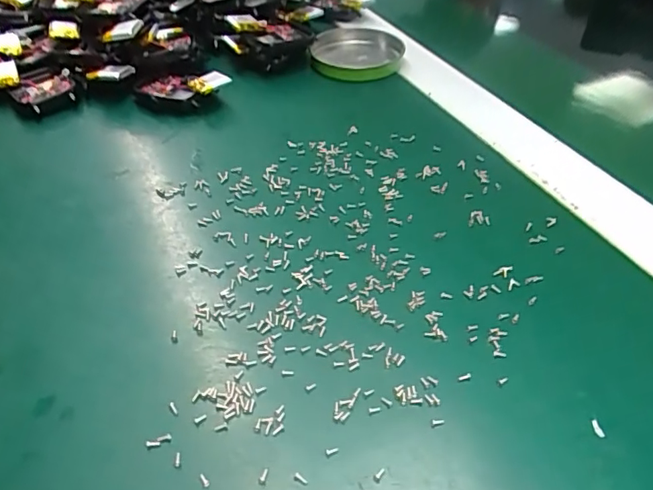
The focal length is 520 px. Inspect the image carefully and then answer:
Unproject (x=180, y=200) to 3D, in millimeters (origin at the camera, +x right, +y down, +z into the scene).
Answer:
(-74, -23, 262)

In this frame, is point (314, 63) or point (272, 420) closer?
point (272, 420)

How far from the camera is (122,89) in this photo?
1.045 ft

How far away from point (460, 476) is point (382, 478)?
0.081 ft

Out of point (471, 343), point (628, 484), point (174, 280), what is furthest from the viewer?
point (174, 280)

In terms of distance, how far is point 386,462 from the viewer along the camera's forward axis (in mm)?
165

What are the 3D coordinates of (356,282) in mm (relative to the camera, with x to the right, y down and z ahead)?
(12, 16, 216)

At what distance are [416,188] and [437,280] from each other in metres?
0.07

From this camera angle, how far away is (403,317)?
206 millimetres

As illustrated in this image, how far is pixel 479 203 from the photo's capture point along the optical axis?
0.25 m

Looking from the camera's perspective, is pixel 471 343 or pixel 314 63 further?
pixel 314 63

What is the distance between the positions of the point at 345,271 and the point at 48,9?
0.980ft

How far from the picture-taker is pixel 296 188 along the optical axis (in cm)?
25.9

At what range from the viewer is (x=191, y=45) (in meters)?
0.33

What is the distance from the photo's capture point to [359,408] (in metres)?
0.18

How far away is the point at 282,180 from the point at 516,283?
0.12 meters

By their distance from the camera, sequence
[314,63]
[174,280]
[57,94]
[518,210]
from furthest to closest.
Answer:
[314,63] > [57,94] > [518,210] > [174,280]

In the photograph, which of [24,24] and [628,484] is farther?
[24,24]

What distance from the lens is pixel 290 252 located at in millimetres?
230

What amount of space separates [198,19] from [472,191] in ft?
0.78

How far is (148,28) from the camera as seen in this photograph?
0.34 m

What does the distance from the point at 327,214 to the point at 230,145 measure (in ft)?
0.29

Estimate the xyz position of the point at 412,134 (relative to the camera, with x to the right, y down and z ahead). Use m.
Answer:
(0.049, -0.063, 0.295)
